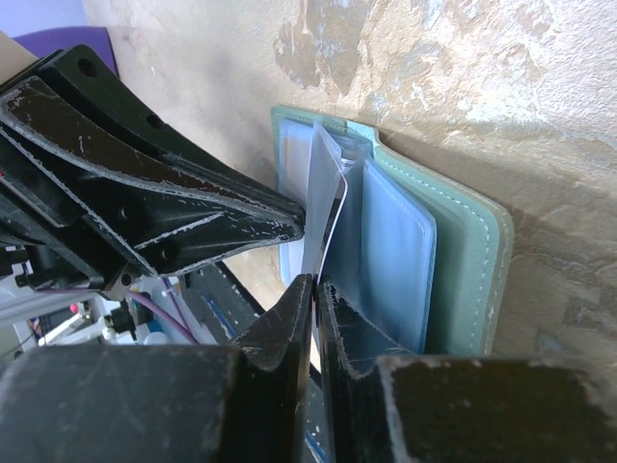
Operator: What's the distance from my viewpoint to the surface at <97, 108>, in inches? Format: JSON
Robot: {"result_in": 6}
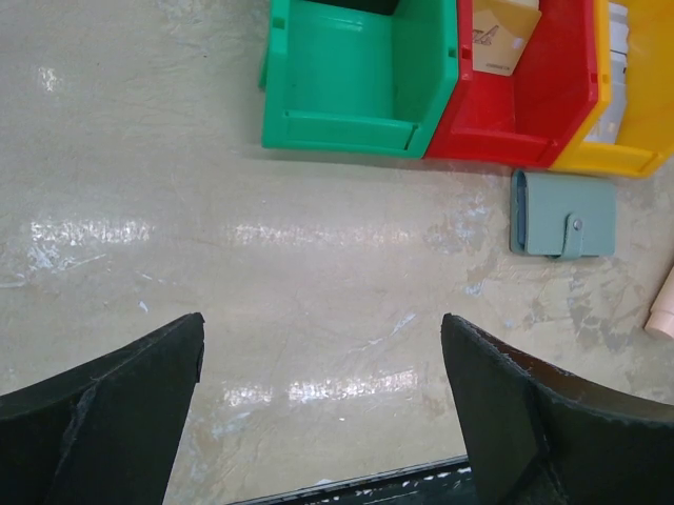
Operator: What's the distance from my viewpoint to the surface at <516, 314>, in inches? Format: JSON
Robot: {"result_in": 14}
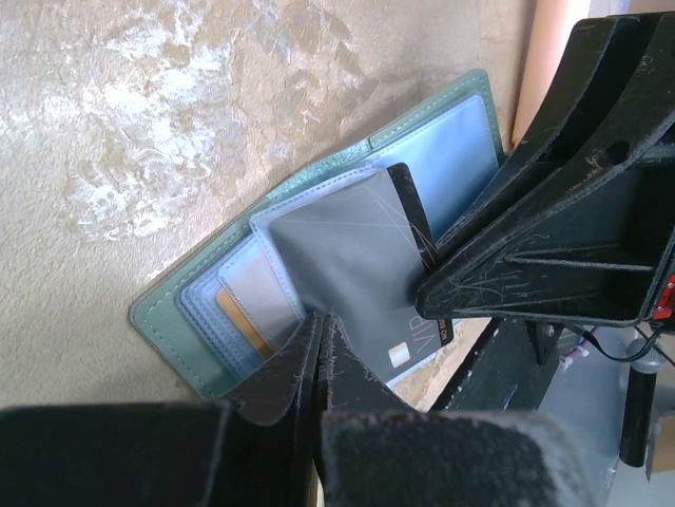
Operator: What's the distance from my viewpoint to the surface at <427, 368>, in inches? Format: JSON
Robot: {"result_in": 9}
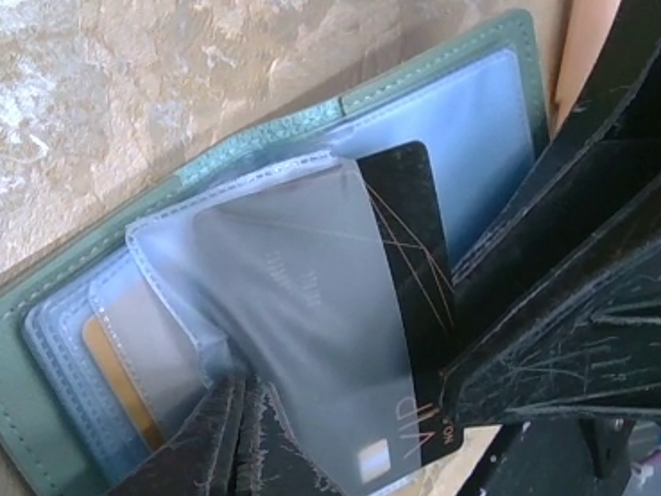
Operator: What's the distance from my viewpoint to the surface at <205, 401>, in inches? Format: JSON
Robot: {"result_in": 5}
